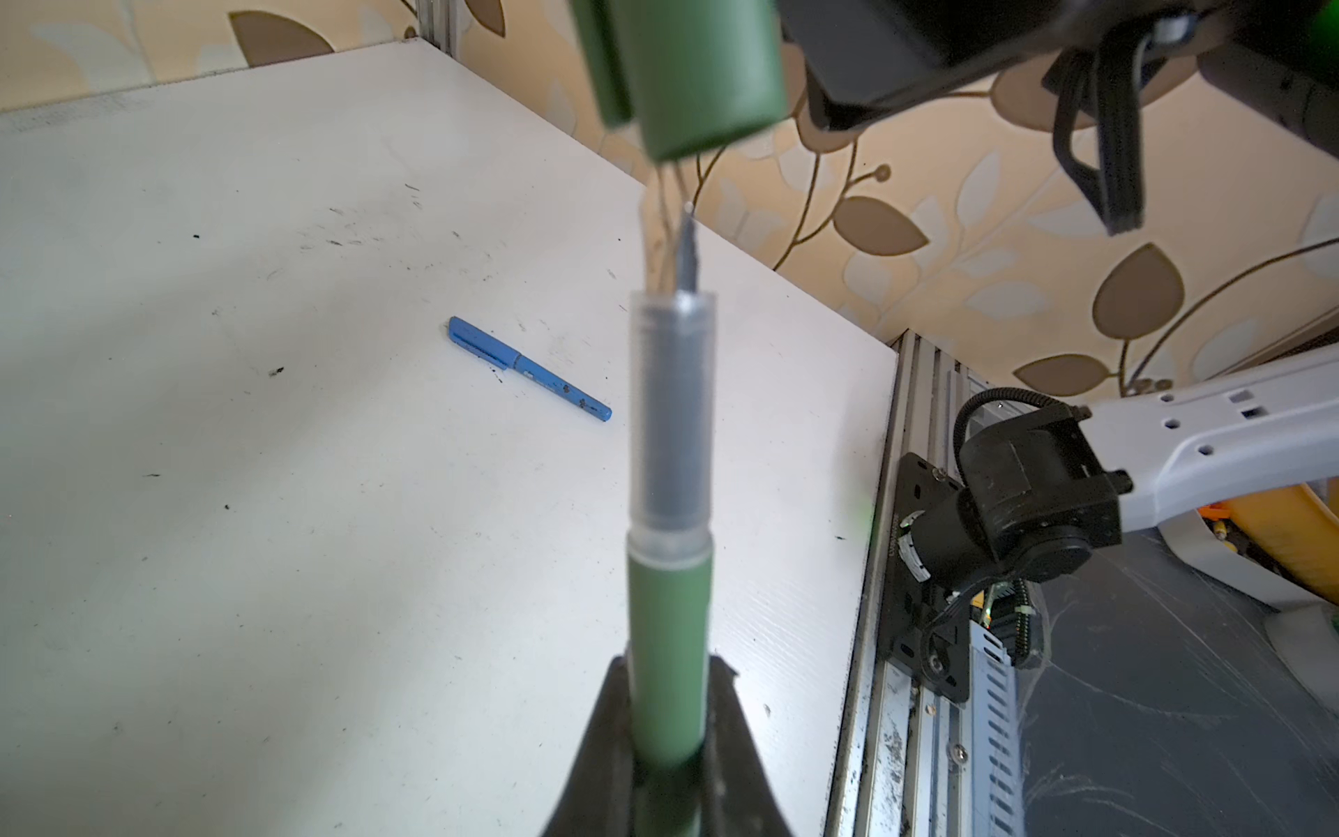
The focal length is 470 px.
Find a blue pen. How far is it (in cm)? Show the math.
Pixel: (462, 333)
Endpoints: (448, 325), (609, 417)
Apparent size = sqrt((609 - 448)^2 + (417 - 325)^2) = 185 px
Physical size: about 13.7 cm
Distance from the camera = focal length * physical size / apparent size = 470 * 13.7 / 185 = 34.8 cm
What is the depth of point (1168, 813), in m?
0.342
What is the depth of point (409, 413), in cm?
31.2
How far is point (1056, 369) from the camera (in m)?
0.568
